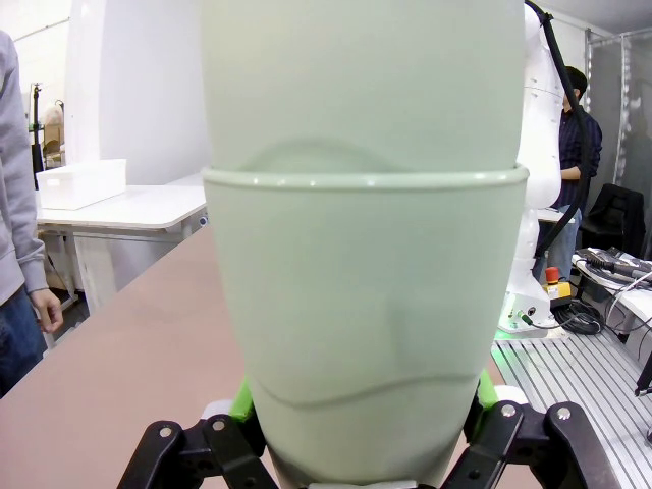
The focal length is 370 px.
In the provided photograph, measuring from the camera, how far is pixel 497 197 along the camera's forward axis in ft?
0.21

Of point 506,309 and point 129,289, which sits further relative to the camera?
point 506,309

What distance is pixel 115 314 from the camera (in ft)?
1.69

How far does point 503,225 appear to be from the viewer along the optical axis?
6.8cm

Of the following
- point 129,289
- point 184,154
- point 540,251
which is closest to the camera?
point 129,289

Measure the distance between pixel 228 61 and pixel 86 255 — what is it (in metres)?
2.27

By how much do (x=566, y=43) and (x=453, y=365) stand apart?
4366 millimetres

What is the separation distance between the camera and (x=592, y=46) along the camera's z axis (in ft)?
9.27

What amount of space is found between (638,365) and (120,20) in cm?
259.9

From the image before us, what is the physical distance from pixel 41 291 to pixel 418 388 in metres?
0.85

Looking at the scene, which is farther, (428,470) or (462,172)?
(428,470)

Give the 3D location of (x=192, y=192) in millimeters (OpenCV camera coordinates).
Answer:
(-557, -245, 1450)

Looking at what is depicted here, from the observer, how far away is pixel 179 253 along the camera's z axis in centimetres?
78.1

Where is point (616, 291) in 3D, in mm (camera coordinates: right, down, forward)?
(765, 107, 761)

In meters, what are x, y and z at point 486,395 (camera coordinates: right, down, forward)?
(0.049, 0.045, 0.102)

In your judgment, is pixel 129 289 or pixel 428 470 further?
pixel 129 289

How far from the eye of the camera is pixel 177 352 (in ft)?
1.44

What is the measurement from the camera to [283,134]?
0.06 m

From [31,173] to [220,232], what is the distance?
2.722 ft

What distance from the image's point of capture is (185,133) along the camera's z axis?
2.61 m

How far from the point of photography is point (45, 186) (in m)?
1.15

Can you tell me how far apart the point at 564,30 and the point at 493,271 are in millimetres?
4385

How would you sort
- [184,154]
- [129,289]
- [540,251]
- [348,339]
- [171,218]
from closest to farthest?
[348,339] → [129,289] → [540,251] → [171,218] → [184,154]
